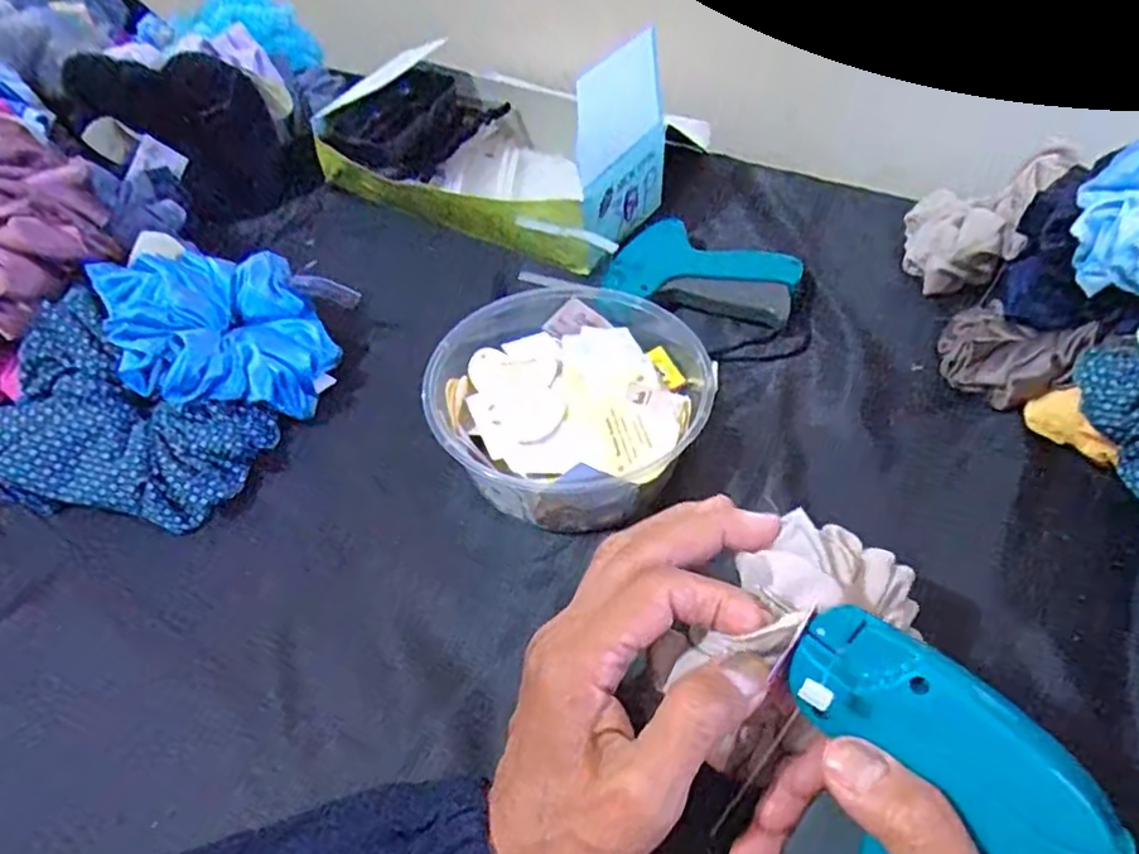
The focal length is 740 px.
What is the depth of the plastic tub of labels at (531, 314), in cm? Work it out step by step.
Edges: (420, 398), (716, 398)
Physical span ≈ 16.1 cm
Span in the image = 716 − 420 = 296 px
Depth = focal length × physical span ÷ span in the image = 740 × 16.1 ÷ 296 = 40.3 cm
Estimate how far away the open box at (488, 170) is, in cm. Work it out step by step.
Edges: (316, 157), (708, 145)
Physical span ≈ 28.2 cm
Span in the image = √((708 − 316)² + (157 − 145)²) = 392 px
Depth = focal length × physical span ÷ span in the image = 740 × 28.2 ÷ 392 = 53.2 cm
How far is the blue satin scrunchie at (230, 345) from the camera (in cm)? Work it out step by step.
Edges: (105, 335), (330, 335)
Physical span ≈ 13.0 cm
Span in the image = 330 − 105 = 225 px
Depth = focal length × physical span ÷ span in the image = 740 × 13.0 ÷ 225 = 42.8 cm
